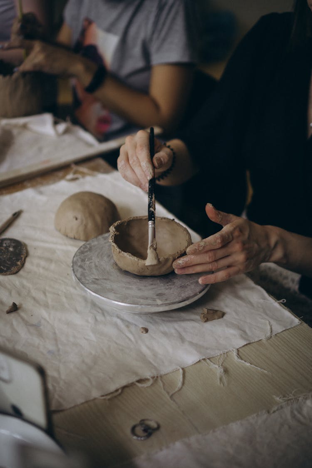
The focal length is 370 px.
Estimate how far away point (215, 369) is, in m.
0.647
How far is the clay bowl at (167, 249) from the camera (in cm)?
85.1
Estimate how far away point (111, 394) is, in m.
0.595
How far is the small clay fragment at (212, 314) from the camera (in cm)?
74.4
